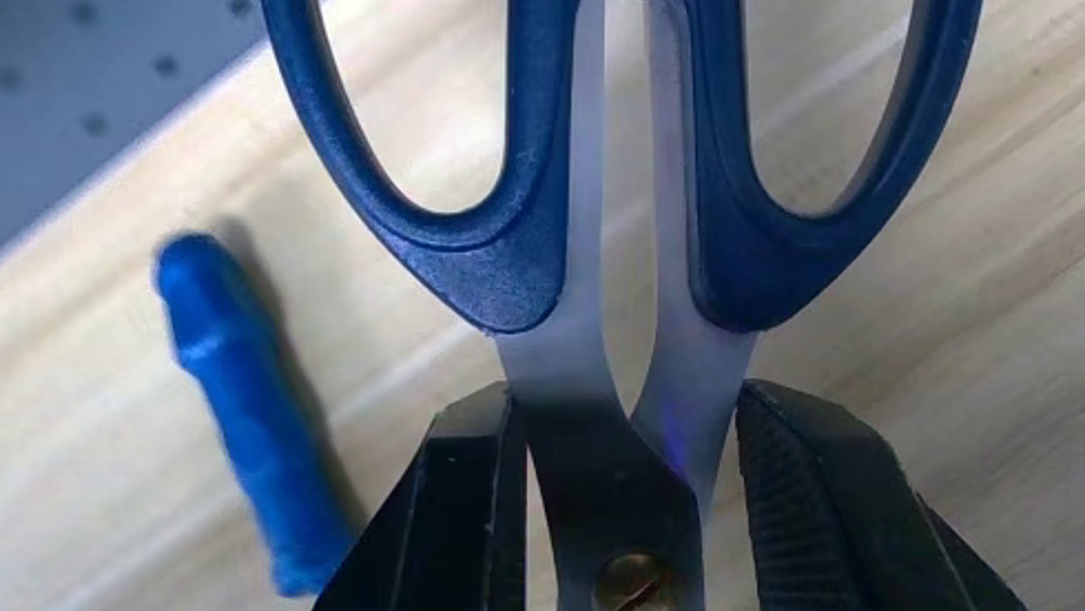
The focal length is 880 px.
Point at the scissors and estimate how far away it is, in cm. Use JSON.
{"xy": [512, 264], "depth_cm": 8.3}
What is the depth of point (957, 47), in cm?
8.6
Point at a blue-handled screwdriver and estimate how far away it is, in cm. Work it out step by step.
Pixel: (222, 326)
Opposite edges: (220, 426), (294, 395)
Size in pixels = √((294 - 220)² + (426 - 395)²) = 80 px
True size ≈ 1.7 cm
Distance from the camera = focal length × true size / size in pixels = 880 × 1.7 / 80 = 18.7 cm
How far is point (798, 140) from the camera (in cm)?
17.4
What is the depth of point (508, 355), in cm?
8.8
